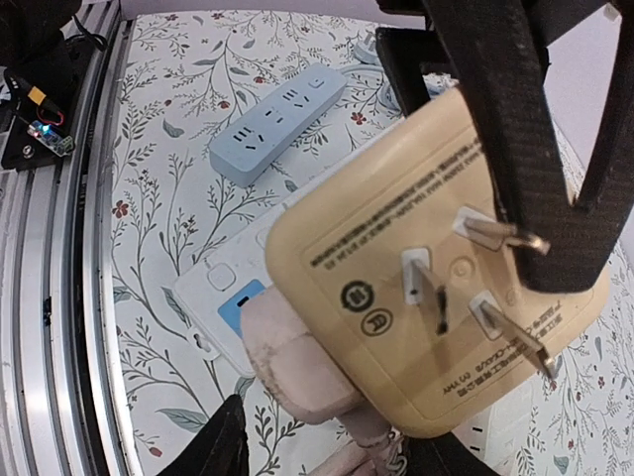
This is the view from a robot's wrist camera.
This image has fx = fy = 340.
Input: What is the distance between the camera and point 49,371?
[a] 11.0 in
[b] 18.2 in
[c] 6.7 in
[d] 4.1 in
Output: [c]
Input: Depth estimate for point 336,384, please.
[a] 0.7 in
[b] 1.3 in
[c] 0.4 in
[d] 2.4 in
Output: [d]
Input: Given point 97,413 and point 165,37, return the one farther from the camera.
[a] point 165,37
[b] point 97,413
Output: [a]
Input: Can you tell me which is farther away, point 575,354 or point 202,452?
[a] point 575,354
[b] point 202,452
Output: [a]
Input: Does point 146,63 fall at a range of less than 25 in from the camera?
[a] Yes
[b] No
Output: [a]
